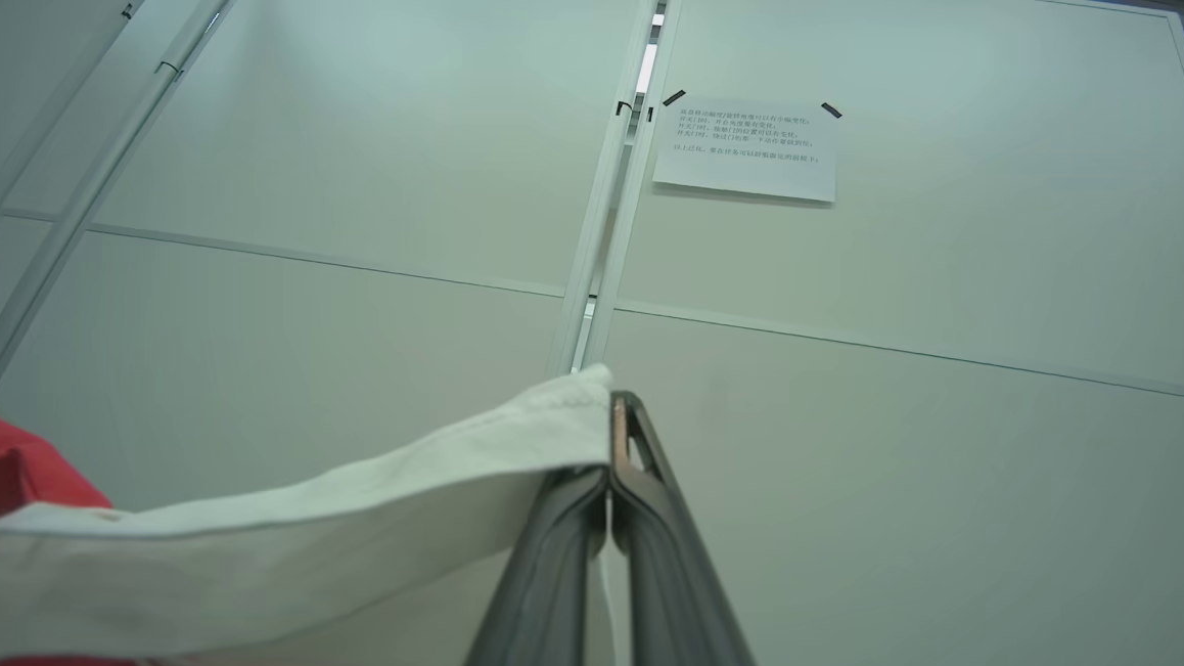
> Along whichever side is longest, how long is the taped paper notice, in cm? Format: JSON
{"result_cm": 30.6}
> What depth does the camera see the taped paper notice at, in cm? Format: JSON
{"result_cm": 87.5}
